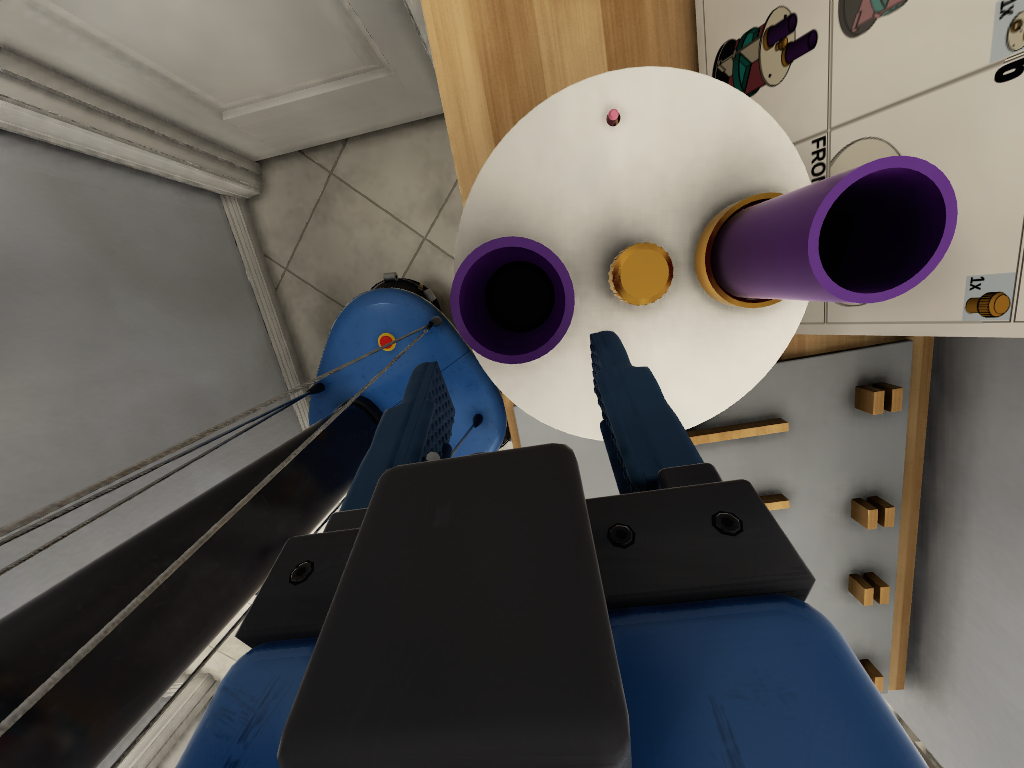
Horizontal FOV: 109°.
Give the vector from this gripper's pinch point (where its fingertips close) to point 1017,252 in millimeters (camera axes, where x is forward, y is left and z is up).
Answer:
(41, -271, 67)

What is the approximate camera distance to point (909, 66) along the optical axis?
215mm

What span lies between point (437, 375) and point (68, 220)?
1039mm

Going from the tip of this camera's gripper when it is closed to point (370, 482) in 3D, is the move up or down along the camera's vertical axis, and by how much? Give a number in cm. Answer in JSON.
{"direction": "down", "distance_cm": 3.1}

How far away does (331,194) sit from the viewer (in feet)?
3.717

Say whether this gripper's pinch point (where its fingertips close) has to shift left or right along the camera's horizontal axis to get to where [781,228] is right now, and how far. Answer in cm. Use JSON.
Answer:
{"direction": "right", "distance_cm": 9.5}

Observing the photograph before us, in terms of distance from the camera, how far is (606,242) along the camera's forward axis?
7.59 inches

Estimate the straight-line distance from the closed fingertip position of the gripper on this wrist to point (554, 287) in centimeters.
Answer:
5.6

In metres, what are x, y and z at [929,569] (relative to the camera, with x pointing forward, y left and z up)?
(0.433, -0.491, -0.218)

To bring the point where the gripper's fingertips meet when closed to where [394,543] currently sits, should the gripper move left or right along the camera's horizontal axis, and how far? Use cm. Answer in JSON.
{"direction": "left", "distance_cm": 1.7}

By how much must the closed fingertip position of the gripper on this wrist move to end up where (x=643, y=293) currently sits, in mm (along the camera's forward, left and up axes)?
(15, -59, 39)

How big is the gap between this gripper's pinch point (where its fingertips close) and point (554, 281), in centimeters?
4.7

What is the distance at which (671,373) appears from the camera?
20.8 centimetres

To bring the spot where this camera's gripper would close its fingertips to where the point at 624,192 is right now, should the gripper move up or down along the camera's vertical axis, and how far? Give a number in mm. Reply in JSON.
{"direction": "up", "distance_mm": 93}

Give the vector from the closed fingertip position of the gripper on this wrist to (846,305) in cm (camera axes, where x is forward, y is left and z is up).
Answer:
(11.3, -24.3, 5.4)

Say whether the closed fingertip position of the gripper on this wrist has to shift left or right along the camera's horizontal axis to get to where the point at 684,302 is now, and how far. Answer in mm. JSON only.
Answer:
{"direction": "right", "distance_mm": 90}

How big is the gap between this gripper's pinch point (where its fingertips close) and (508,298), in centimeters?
5.8

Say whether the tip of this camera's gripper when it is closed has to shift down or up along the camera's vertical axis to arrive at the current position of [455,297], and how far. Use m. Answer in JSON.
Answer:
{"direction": "up", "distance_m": 0.027}

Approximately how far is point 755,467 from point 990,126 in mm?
308

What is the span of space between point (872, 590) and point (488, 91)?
65.2 cm
